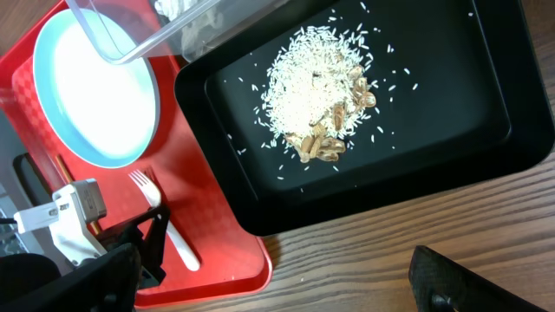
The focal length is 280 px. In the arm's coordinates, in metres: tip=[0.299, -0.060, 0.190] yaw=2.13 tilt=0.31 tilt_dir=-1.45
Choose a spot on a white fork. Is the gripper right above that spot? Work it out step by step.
White fork: at (147, 186)
Where the gripper would land: (332, 135)
Error right in the picture ≈ -0.235 m
Error up in the picture ≈ -0.089 m
Picture right, in the arm's axes = (cos(yaw), sin(yaw)) = (cos(2.13), sin(2.13)) = (-0.531, 0.848)
Picture up, in the arm's axes = (-sin(yaw), cos(yaw)) = (-0.848, -0.531)
Move = error right × picture right + error up × picture up = -0.235 × (-0.531, 0.848) + (-0.089) × (-0.848, -0.531) = (0.200, -0.152) m
Goal = tip + move = (0.299, -0.060) + (0.200, -0.152) = (0.499, -0.212) m
Length of the move = √(0.200² + (-0.152)²) = 0.251 m
Lined up (within 0.02 m)? 0.251 ≥ 0.02, so no
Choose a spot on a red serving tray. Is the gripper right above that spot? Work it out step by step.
Red serving tray: at (234, 274)
Where the gripper would land: (332, 135)
Error right in the picture ≈ -0.116 m
Error up in the picture ≈ -0.201 m
Picture right, in the arm's axes = (cos(yaw), sin(yaw)) = (cos(2.13), sin(2.13)) = (-0.531, 0.848)
Picture up, in the arm's axes = (-sin(yaw), cos(yaw)) = (-0.848, -0.531)
Move = error right × picture right + error up × picture up = -0.116 × (-0.531, 0.848) + (-0.201) × (-0.848, -0.531) = (0.232, 0.008) m
Goal = tip + move = (0.299, -0.060) + (0.232, 0.008) = (0.531, -0.052) m
Length of the move = √(0.232² + 0.008²) = 0.232 m
Lined up (within 0.02 m)? 0.232 ≥ 0.02, so no
